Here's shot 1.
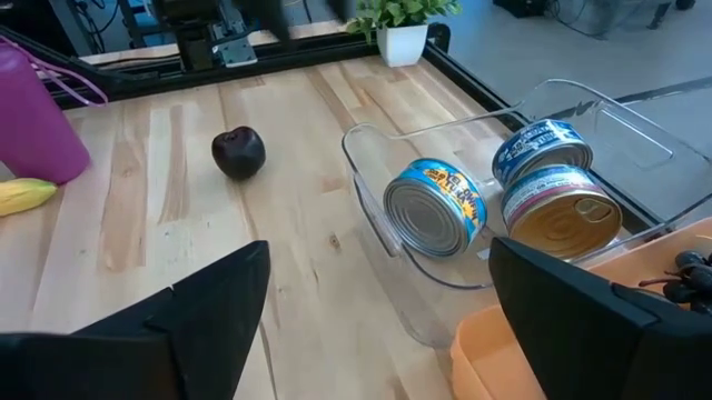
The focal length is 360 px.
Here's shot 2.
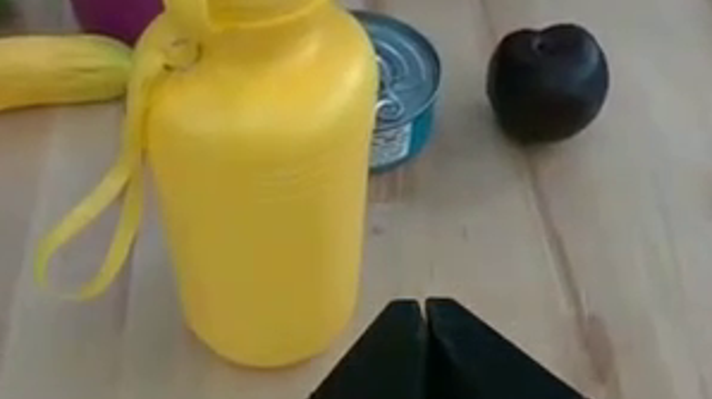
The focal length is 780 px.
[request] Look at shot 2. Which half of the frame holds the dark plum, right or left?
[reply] right
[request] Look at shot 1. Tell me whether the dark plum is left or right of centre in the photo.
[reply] left
